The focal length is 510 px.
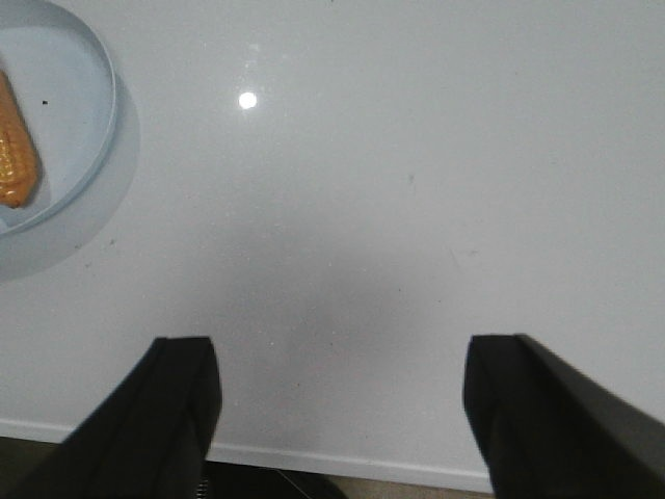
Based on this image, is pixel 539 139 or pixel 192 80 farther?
pixel 192 80

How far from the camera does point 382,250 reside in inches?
12.88

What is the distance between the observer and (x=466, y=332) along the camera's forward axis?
311mm

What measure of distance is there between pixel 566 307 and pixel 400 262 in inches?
4.06

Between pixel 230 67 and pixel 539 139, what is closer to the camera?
pixel 539 139

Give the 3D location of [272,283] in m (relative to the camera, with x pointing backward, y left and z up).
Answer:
(-0.324, 0.036, -0.029)

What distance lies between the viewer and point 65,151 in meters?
0.356

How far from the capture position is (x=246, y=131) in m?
0.354

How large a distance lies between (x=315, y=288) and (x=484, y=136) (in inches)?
6.02

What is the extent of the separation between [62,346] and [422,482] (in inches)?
9.05

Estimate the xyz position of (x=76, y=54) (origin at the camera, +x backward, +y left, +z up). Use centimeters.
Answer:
(-37.7, 18.4, 13.4)

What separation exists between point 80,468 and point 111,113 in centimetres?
31.8

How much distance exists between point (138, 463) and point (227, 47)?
1.141 feet

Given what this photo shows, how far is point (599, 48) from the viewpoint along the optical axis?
1.183 ft

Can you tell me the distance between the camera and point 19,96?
1.212ft

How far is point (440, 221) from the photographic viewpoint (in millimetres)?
331

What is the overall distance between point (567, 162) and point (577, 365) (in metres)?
0.129

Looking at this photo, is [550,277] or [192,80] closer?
[550,277]

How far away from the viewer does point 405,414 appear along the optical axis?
30.0cm

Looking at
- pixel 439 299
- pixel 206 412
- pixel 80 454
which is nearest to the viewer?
pixel 80 454

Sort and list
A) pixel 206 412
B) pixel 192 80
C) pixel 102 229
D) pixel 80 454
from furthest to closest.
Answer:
pixel 192 80 > pixel 102 229 > pixel 206 412 > pixel 80 454

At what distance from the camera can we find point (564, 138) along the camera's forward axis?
13.51 inches

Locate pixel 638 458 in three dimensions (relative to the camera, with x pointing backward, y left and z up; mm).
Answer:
(-69, -42, -30)
